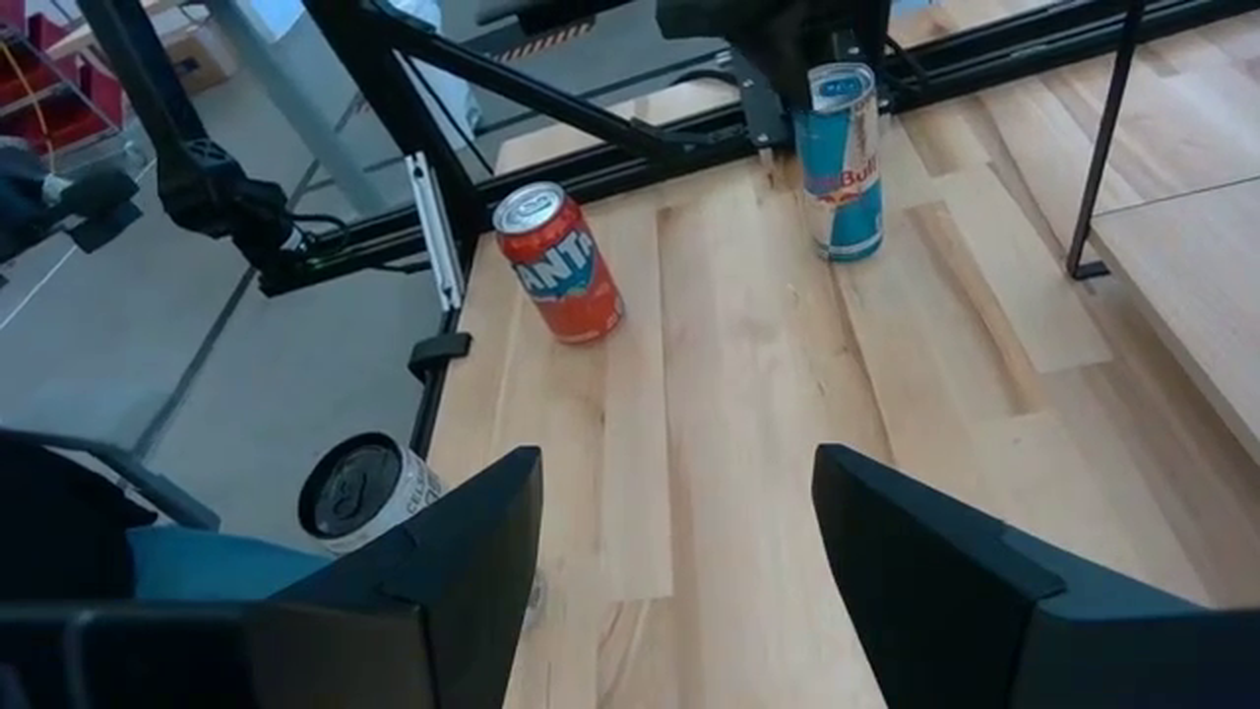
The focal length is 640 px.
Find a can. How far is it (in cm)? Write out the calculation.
Position in the image: (548, 247)
Edges: (520, 188), (596, 339)
Apparent size = √((596 - 520)² + (339 - 188)²) = 169 px
Real size ≈ 12.9 cm
Distance = focal length × real size / apparent size = 640 × 12.9 / 169 = 48.9 cm
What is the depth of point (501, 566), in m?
0.080
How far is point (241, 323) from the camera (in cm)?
248.6
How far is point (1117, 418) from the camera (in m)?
0.349
